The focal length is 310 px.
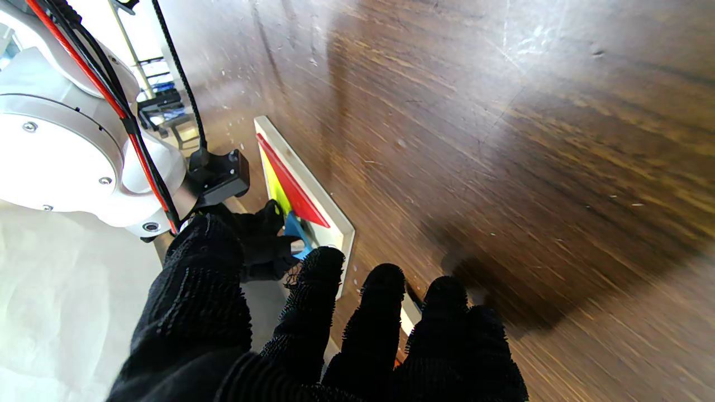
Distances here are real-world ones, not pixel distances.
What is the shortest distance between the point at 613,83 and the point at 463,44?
1.91 inches

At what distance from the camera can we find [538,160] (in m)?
0.103

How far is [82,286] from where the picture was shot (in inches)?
23.83

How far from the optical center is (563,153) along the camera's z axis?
95mm

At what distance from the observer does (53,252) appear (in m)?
0.647

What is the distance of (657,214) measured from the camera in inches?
3.20

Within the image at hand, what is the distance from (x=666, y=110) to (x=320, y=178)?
8.49 inches

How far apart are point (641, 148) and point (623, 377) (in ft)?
0.280

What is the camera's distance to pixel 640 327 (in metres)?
0.097

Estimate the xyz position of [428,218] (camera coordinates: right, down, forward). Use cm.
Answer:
(4.2, 0.3, 16.4)

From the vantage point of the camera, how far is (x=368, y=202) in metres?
0.212

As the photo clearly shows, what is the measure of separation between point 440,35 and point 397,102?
3.8 cm

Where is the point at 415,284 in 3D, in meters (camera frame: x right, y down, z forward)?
(0.044, 0.048, 0.204)

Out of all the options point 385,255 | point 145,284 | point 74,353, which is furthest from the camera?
point 145,284

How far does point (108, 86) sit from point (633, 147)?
0.239 metres

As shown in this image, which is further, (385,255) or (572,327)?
(385,255)

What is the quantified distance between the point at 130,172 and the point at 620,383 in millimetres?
287

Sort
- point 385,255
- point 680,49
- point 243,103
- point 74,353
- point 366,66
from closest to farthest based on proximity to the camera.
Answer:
point 680,49
point 366,66
point 385,255
point 243,103
point 74,353

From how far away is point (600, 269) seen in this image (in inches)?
3.95

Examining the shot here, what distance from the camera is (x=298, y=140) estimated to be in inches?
10.67

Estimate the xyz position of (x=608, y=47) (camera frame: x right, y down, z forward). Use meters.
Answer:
(0.065, -0.042, 0.076)

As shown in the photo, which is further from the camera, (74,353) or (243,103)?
(74,353)
